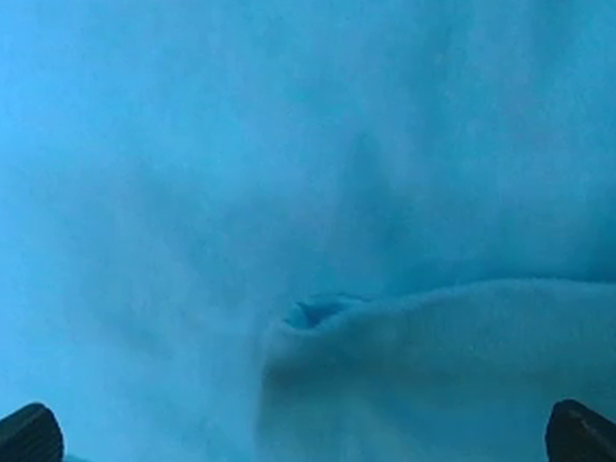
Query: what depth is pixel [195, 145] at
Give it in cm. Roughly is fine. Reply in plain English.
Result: In this image, the depth of pixel [195, 145] is roughly 17 cm.
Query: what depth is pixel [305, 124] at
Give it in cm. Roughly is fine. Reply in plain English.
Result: In this image, the depth of pixel [305, 124] is roughly 16 cm.
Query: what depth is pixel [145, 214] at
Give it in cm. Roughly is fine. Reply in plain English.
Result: In this image, the depth of pixel [145, 214] is roughly 18 cm.
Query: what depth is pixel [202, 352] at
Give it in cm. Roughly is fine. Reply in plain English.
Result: In this image, the depth of pixel [202, 352] is roughly 19 cm.
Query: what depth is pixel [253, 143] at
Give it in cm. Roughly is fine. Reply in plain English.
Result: In this image, the depth of pixel [253, 143] is roughly 17 cm.
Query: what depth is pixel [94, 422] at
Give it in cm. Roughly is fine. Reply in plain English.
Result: In this image, the depth of pixel [94, 422] is roughly 21 cm.
